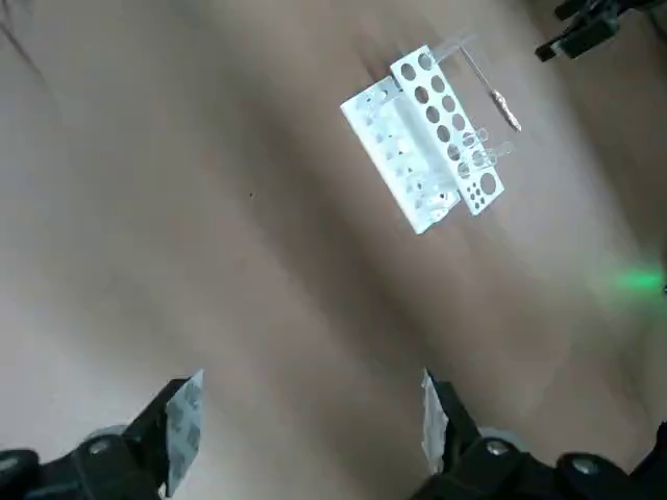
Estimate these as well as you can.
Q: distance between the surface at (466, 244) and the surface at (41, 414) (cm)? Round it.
59
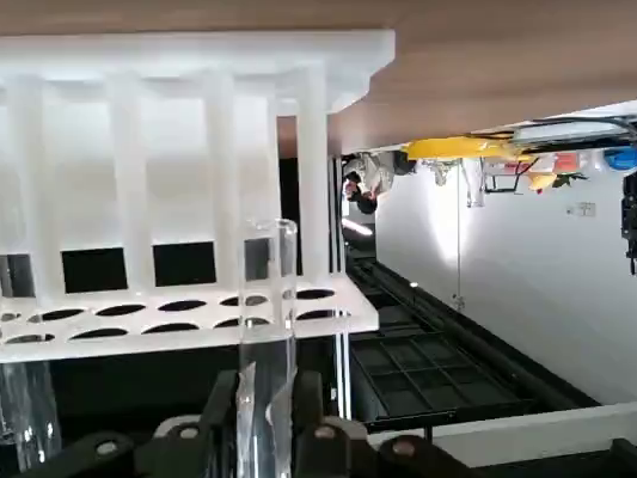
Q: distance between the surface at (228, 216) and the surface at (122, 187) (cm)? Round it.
3
